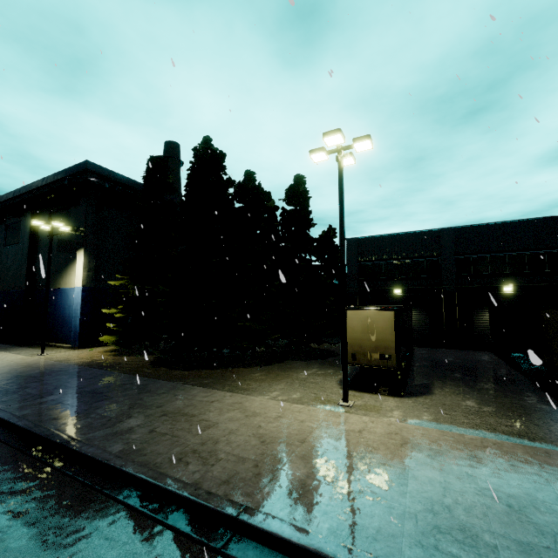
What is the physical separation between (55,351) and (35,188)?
56.2 ft

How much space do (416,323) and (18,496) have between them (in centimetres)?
2572

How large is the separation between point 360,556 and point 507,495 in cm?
335

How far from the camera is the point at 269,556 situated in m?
4.14

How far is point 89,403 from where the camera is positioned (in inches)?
396

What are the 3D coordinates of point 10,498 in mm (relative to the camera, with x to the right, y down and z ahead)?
(-5296, 4332, 5512)

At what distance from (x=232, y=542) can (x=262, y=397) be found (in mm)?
6803

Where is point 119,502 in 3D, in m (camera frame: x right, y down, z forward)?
(-3.05, 4.28, 5.34)

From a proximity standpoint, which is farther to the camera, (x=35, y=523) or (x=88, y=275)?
(x=88, y=275)

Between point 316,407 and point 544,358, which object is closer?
point 316,407

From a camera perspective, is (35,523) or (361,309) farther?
(361,309)

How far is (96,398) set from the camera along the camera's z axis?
1052 centimetres

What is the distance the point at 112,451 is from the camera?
6766 millimetres

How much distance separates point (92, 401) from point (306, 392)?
812 centimetres

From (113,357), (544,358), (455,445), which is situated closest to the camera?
(455,445)

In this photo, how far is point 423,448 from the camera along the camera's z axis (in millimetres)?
6852

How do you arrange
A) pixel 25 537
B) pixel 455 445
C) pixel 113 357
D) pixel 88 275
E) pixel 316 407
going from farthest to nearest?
pixel 88 275
pixel 113 357
pixel 316 407
pixel 455 445
pixel 25 537

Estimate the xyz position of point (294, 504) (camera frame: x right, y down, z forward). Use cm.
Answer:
(27, 400, 495)

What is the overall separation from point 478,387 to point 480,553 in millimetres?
10382

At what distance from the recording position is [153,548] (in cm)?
436

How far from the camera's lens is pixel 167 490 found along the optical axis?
5.34 meters

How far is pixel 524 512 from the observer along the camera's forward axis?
4.75 meters

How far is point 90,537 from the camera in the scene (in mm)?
4578
